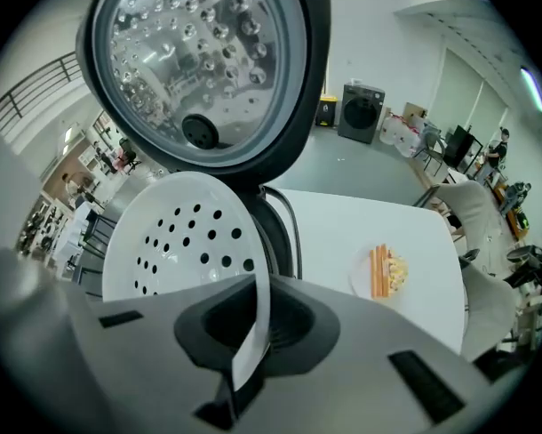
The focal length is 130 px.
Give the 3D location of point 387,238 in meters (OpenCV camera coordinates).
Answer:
(0.328, 0.064, 0.310)

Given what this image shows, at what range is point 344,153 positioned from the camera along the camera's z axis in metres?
1.718

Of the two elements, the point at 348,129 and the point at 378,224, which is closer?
the point at 378,224

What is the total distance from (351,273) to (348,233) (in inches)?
4.22

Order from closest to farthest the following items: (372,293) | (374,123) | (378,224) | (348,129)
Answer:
(372,293) < (378,224) < (374,123) < (348,129)

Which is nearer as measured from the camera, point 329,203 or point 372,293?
point 372,293

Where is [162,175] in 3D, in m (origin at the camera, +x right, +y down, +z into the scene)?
(-2.013, -0.752, 1.981)

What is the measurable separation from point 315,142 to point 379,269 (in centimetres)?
217.7

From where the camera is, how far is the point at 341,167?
157.7cm

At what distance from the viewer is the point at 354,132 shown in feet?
5.831

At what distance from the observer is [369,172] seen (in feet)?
4.914

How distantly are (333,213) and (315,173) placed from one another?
4.416ft

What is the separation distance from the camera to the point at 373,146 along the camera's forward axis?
5.774ft

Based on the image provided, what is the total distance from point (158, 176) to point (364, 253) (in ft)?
9.978

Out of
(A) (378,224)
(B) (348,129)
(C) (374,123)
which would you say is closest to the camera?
(A) (378,224)

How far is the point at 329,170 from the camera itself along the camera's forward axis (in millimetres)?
1576

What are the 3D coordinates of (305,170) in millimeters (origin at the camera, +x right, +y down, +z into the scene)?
(436, -588, 1612)

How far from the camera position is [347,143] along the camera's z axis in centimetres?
184.3

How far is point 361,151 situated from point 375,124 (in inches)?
19.17

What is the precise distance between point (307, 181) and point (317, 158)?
0.480 meters

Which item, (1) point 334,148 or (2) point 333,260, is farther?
(1) point 334,148

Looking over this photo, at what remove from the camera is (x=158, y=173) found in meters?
2.043

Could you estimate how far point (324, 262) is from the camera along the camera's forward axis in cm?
30.8
